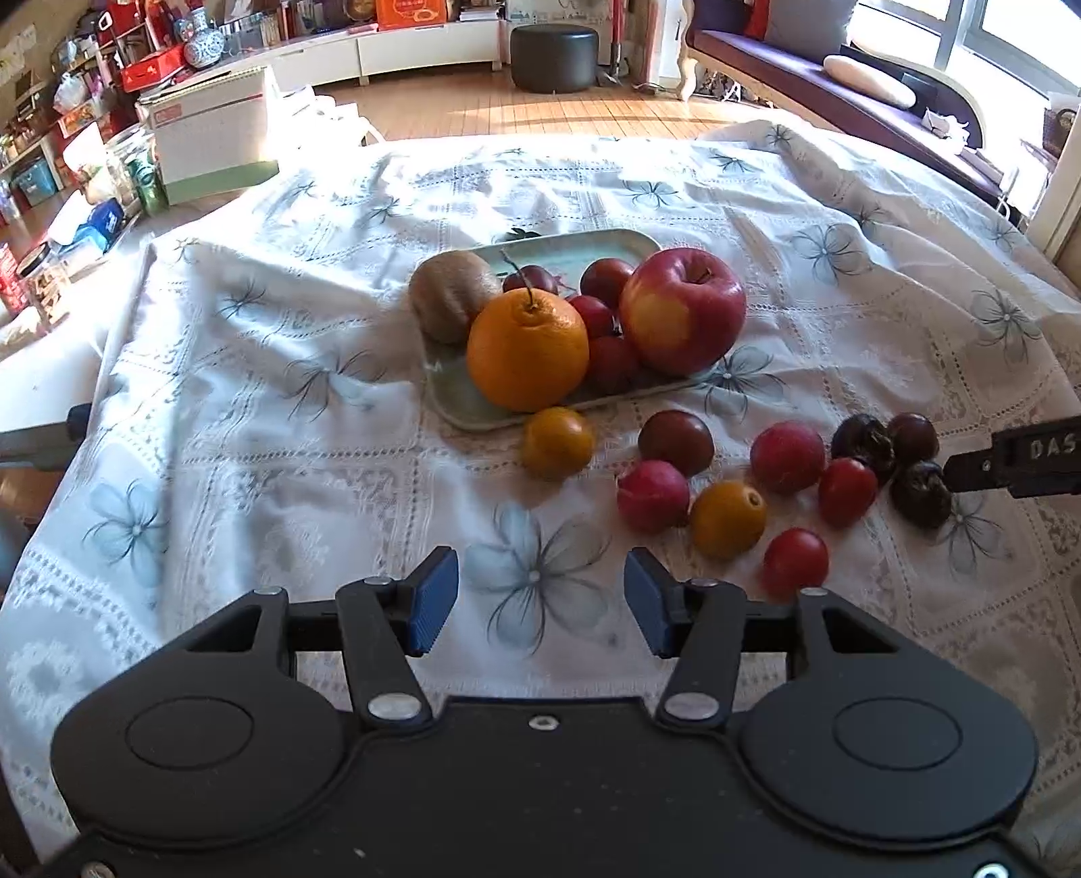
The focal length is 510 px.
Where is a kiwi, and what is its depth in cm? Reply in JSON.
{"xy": [448, 304], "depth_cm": 28.8}
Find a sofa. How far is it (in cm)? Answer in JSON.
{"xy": [844, 88], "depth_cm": 107.1}
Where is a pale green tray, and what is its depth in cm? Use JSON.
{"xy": [595, 246], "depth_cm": 37.2}
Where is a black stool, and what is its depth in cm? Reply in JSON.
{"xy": [555, 57], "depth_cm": 170.1}
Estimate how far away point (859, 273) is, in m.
0.347
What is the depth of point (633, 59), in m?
1.996
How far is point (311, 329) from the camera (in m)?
0.346
